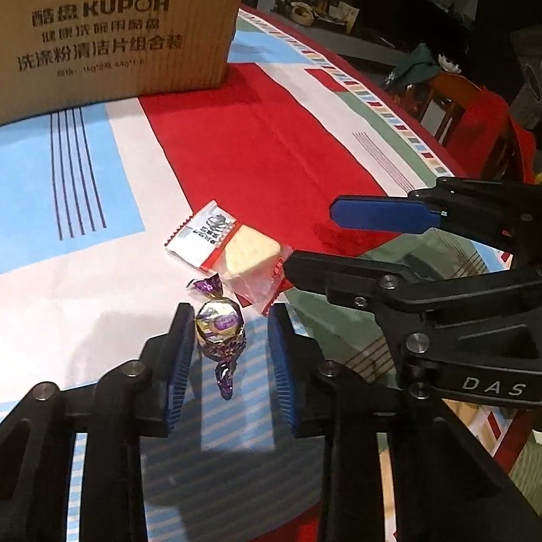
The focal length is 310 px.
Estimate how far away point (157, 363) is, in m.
0.084
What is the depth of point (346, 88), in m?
0.347
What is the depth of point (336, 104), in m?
0.310
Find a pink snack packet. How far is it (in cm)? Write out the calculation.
Pixel: (213, 243)
Opposite edges: (186, 221), (281, 284)
Span in pixels = √((281 − 186)² + (284 − 221)²) = 114 px
Real span ≈ 6.2 cm
Depth = focal length × real span / span in pixels = 310 × 6.2 / 114 = 16.9 cm
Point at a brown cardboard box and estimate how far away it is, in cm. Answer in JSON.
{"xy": [59, 24], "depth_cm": 15.3}
